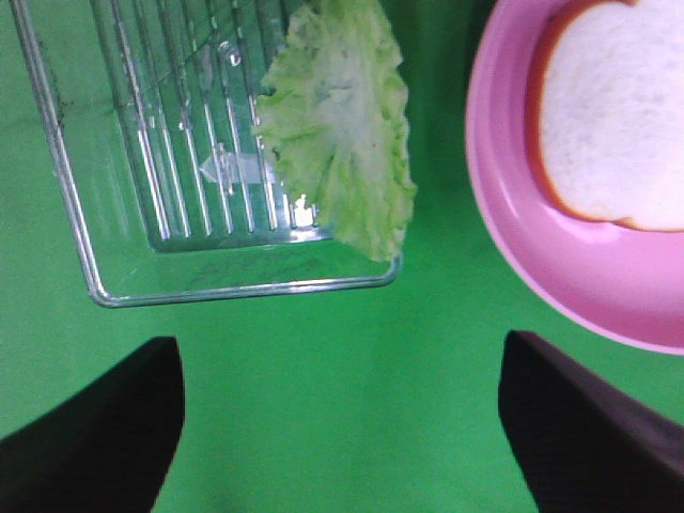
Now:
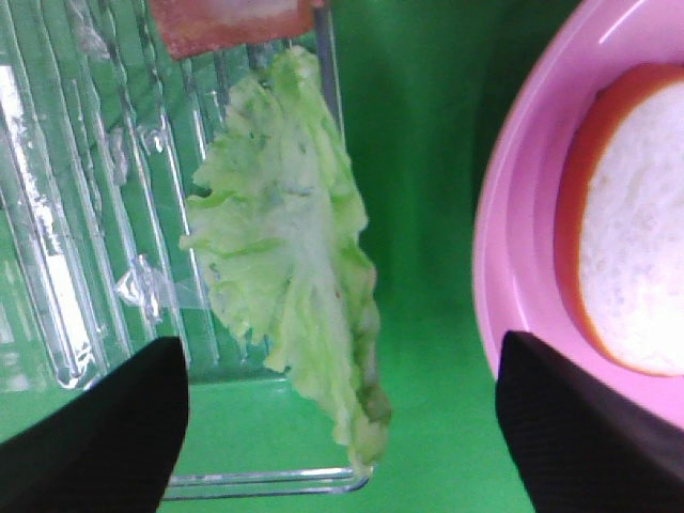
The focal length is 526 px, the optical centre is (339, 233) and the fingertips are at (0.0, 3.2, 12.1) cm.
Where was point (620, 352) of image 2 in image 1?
[572, 202]
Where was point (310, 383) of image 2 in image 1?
[348, 230]
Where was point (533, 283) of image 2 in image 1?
[509, 161]
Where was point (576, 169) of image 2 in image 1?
[536, 69]
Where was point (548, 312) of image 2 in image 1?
[520, 182]
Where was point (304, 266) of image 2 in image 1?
[344, 143]
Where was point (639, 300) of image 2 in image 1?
[583, 161]
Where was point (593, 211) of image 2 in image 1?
[548, 96]
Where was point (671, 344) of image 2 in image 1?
[607, 194]
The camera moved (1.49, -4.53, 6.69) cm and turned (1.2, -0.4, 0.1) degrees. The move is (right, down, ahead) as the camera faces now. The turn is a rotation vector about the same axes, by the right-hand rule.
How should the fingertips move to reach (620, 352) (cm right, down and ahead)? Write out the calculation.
Match in image 1: (572, 202)
Lens distortion: small
Without the rotation = (572, 202) rotated by (-1.2, 0.4, -0.1) degrees = (576, 213)
Shift in y = 213 - 352 = -139 px
Pixels from centre = 213 - 233 = -20 px
Depth = (focal length · move down - pixels from centre · move ahead) / shift = (526 · (-4.53) - (-20) · 6.69) / (-139) = (-2382.78 - (-133.8)) / (-139) = -2248.98 / (-139) = 16.2 cm
Right of the camera ≈ 8.5 cm
Down from the camera ≈ 3.6 cm
From the fingertips = (right, down, depth) - fingertips = (8.5, 3.6, 16.2) - (0.0, 3.2, 12.1) = (8.5, 0.4, 4.1) cm
Would closing now pinch that exact spot? no
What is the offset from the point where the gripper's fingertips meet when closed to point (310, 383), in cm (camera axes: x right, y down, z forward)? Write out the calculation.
Match in image 1: (348, 230)
Lens distortion: small
Without the rotation = (348, 230) rotated by (-1.2, 0.4, -0.1) degrees = (352, 241)
Shift in y = 241 - 383 = -142 px
Pixels from centre = 241 - 233 = 8 px
Depth = (focal length · move down - pixels from centre · move ahead) / shift = (526 · (-4.53) - 8 · 6.69) / (-142) = (-2382.78 - 53.52) / (-142) = -2436.3 / (-142) = 17.2 cm
Right of the camera = (x - centre x) · depth / focal length = (310 - 339) · 17.2 / 526 = -0.9 cm
Down from the camera = (y - centre y) · depth / focal length = (383 - 233) · 17.2 / 526 = 4.9 cm
From the fingertips = (right, down, depth) - fingertips = (-0.9, 4.9, 17.2) - (0.0, 3.2, 12.1) = (-0.9, 1.7, 5.1) cm
Would closing now pinch that exact spot? no
